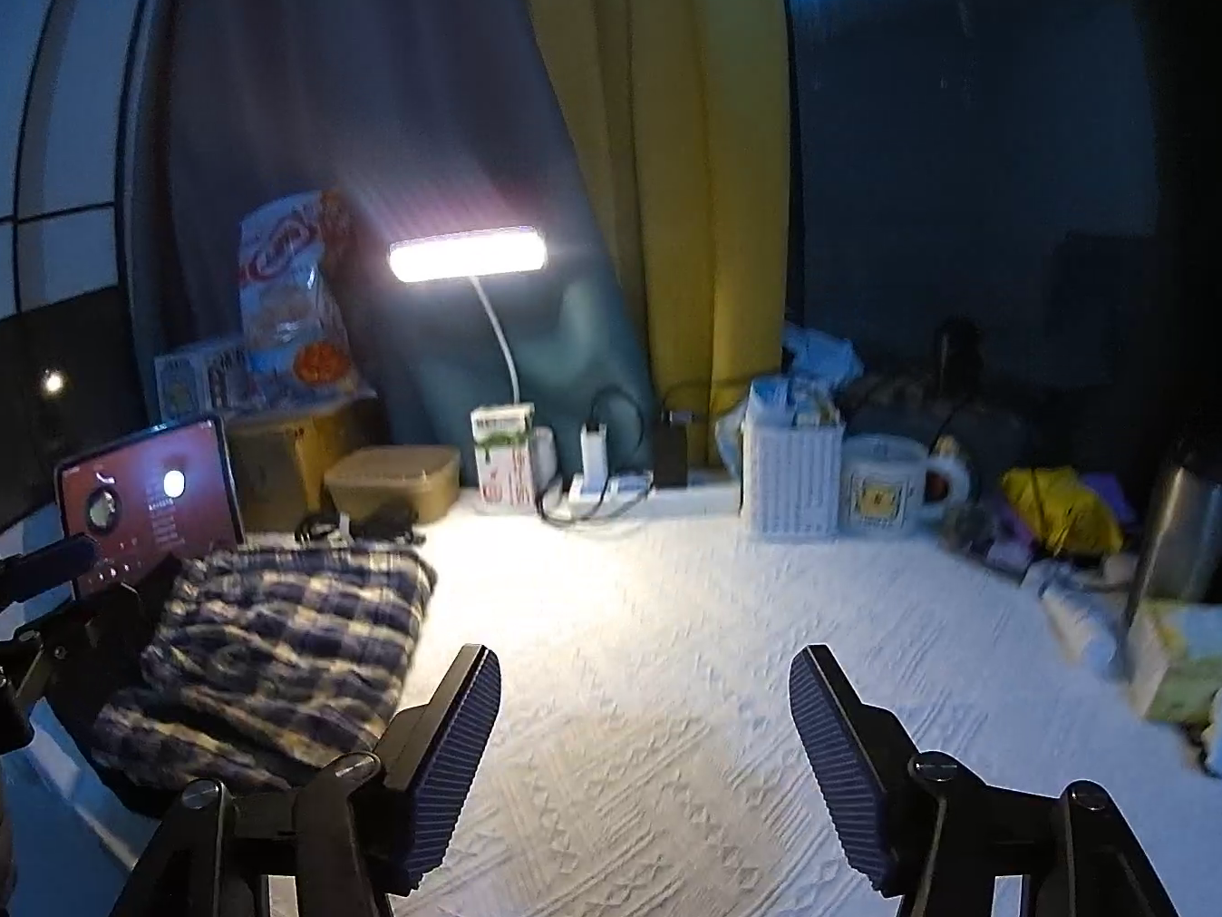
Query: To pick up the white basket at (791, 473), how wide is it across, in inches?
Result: That'd be about 3.8 in.
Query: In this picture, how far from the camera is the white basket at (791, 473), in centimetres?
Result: Close to 53.5 cm.
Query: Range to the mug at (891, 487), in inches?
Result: Looks like 20.7 in.
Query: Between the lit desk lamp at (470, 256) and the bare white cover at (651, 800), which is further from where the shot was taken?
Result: I think the lit desk lamp.
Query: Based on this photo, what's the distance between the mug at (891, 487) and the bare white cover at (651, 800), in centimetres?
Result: About 39.3 cm, straight-line.
